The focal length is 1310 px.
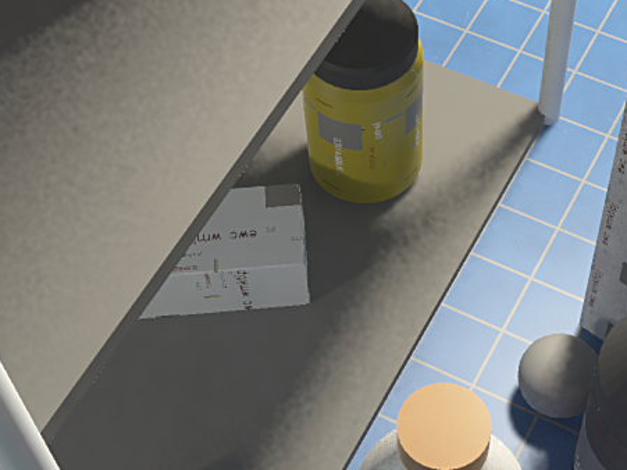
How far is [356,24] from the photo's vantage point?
61.9cm

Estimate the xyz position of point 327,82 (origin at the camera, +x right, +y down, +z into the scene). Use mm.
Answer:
(7, -71, 616)

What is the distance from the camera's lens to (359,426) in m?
0.622

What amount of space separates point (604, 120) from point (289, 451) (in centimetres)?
26.1

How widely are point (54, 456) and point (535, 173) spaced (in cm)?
28.9

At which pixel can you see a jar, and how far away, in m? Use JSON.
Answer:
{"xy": [369, 104], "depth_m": 0.619}

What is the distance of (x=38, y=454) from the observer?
309 mm

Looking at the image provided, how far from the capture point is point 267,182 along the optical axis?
70.4cm

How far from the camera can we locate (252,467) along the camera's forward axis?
61.4 cm

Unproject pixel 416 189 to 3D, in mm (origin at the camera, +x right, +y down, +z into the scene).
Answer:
(55, -24, 696)

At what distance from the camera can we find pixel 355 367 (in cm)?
64.0

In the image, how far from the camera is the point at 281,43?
38.4cm

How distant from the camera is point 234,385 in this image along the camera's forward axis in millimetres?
639
